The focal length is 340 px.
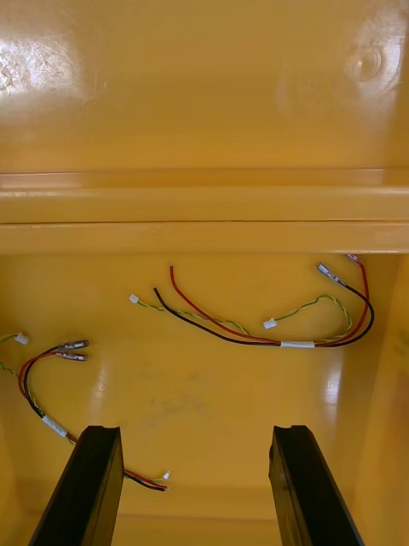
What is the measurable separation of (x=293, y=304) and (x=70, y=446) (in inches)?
8.64

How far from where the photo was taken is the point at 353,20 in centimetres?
17.4

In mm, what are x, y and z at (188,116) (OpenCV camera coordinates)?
(-5, -90, 193)

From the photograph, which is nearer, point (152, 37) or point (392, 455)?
point (152, 37)

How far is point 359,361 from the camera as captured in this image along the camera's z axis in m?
0.242

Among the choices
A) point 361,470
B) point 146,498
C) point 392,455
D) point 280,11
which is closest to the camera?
point 280,11

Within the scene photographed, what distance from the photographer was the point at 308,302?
0.750 ft

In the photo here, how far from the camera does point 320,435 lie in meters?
0.267

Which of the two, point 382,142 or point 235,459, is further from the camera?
point 235,459

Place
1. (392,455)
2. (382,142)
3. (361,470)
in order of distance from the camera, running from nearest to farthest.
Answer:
(382,142)
(392,455)
(361,470)

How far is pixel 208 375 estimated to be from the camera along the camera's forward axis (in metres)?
0.251

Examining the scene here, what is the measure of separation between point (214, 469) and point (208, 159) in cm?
24.9

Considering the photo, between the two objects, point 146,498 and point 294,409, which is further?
point 146,498

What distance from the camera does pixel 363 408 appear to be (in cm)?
25.6

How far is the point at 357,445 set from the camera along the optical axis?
0.269 m

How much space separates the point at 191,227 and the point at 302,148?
0.313 feet

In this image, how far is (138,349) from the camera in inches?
9.68

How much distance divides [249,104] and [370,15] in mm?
74

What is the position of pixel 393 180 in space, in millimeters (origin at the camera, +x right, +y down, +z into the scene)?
(101, -47, 171)

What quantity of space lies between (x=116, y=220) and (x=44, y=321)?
13.1 centimetres

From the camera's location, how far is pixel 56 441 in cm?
28.0

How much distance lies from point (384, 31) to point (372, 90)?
0.027 meters

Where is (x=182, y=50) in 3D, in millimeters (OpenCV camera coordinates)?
(-8, -121, 181)
